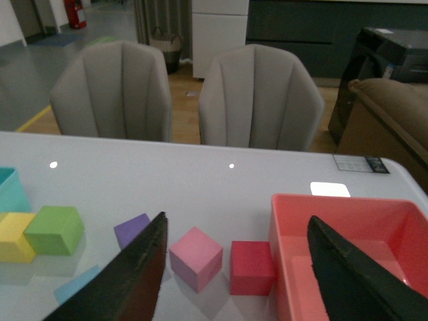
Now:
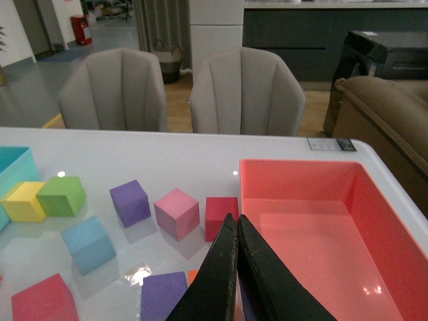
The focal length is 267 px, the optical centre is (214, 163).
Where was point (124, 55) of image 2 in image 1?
[124, 48]
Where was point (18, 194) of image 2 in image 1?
[1, 230]
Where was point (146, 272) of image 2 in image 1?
out of view
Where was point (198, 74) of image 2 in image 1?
[208, 74]
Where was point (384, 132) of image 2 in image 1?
[403, 143]
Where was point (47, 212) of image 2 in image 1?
[37, 250]
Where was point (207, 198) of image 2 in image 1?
[233, 242]
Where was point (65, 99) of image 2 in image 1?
[58, 97]
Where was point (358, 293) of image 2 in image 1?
out of view
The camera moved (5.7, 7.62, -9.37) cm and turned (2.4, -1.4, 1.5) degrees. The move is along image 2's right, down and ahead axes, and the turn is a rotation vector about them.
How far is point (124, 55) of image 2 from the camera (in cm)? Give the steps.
Match in image 1: (124, 48)
Lens distortion: small
Corrected for the turn = (124, 48) rotated by (-2.4, 1.4, -1.5) degrees = (130, 64)
Parallax in y = 64 − 55 = 9 px, too small to triangulate
Depth by eye ≈ 110.7 cm
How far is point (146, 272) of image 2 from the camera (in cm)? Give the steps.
Match in image 1: out of view, so can't triangulate
Depth by eye ≈ 45.3 cm
